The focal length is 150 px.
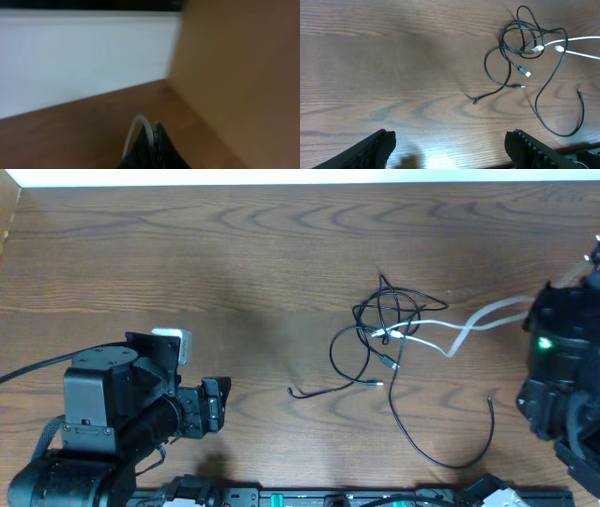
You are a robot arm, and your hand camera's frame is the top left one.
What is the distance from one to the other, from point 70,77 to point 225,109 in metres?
0.662

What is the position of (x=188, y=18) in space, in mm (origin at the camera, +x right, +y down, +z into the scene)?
(190, -315, 725)

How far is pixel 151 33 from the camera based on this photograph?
71.2cm

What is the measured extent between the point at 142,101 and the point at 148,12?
431 mm

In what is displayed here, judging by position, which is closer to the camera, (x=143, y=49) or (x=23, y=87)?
(x=23, y=87)

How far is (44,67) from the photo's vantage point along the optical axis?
539 millimetres

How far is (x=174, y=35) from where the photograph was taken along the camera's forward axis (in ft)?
2.620

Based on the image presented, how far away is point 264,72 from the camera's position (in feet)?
1.637

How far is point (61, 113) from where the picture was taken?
658 mm

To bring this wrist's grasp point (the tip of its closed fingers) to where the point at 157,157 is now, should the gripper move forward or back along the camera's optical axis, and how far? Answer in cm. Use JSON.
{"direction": "back", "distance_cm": 3.4}

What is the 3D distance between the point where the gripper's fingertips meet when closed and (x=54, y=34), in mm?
549

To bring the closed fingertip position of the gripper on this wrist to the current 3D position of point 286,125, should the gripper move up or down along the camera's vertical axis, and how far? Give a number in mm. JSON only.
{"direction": "down", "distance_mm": 99}

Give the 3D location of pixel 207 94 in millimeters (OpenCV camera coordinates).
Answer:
(277, 50, 716)

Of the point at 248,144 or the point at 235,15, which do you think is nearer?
the point at 235,15

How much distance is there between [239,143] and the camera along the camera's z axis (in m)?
0.624

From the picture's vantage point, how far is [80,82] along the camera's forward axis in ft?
2.142

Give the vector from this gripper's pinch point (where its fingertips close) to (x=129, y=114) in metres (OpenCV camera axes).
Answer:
(-0.091, 0.110, 0.621)

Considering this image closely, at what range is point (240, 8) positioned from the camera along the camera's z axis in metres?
0.525

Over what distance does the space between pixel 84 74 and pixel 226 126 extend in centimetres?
65.1

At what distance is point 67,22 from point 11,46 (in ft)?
0.578

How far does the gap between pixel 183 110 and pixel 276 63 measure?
0.446 metres

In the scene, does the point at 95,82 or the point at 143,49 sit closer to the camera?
the point at 95,82

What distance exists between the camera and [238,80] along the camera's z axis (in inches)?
22.77

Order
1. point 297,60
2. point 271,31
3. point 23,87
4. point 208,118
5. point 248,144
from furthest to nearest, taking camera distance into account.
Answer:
point 208,118, point 248,144, point 23,87, point 271,31, point 297,60

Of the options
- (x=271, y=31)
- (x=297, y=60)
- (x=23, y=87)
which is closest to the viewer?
(x=297, y=60)

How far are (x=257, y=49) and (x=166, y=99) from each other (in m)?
0.476

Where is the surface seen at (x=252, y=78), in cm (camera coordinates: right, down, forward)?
(36.9, -1.9, 53.3)
